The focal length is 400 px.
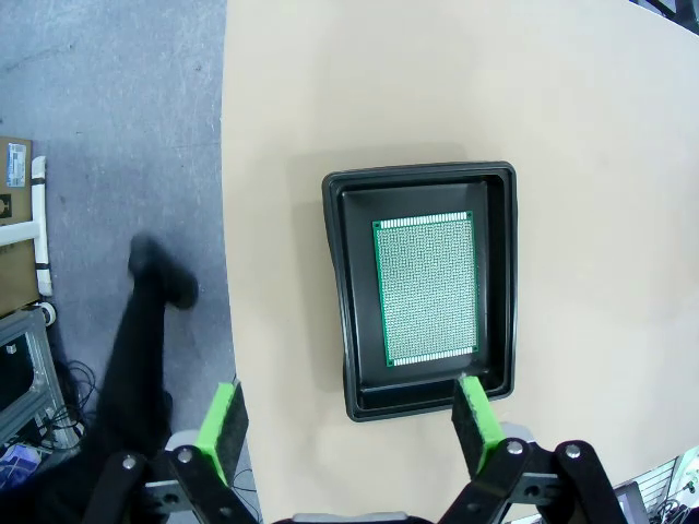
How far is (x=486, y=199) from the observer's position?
292 mm

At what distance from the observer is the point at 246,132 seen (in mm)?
274

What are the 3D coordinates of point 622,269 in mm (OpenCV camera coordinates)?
(267, 2, 322)

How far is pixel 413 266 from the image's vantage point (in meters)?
0.301

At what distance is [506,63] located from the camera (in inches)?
10.95

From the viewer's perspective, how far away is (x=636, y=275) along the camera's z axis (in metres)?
0.325

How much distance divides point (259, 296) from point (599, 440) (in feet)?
1.337

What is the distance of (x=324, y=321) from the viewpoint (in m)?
0.306

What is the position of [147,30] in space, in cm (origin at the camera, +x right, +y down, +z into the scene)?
(-65.0, -76.1, 98.2)

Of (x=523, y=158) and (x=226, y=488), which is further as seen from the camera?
(x=523, y=158)

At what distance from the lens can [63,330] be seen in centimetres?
114.8

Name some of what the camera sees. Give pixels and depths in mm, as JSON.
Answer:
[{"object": "tray", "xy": [343, 295], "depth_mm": 272}]

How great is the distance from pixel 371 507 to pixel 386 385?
0.148 m

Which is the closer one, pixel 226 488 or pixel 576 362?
pixel 226 488

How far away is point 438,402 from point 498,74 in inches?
10.64

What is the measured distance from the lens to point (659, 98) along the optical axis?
11.52 inches

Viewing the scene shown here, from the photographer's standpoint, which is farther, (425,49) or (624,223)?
(624,223)

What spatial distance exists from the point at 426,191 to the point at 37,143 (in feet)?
4.607
